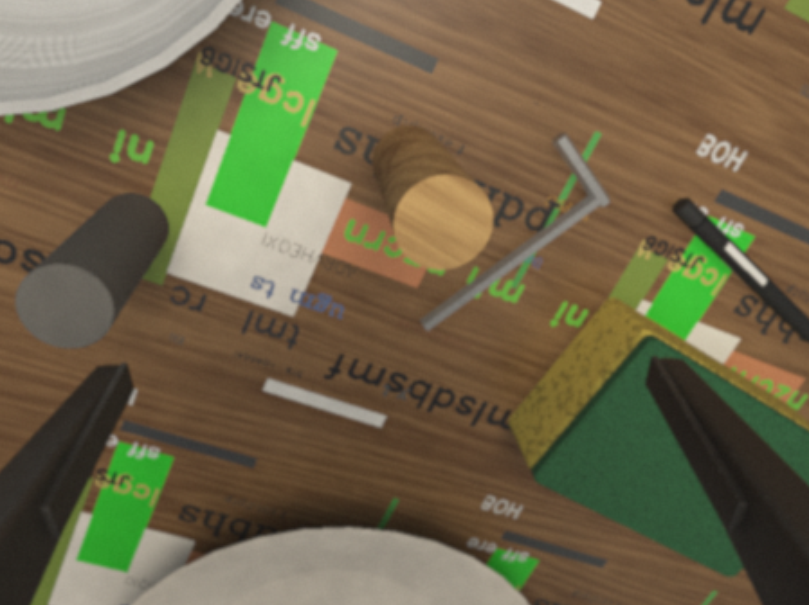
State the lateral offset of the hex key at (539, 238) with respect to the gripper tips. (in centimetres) Right 6 centimetres.
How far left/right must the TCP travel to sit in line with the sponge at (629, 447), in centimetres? Right 9 centimetres.
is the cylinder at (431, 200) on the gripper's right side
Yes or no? Yes.
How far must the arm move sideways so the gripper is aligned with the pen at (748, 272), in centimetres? Right 15 centimetres.
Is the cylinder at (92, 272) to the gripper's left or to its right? Left.
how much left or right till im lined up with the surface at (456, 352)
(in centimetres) Right 3 centimetres.
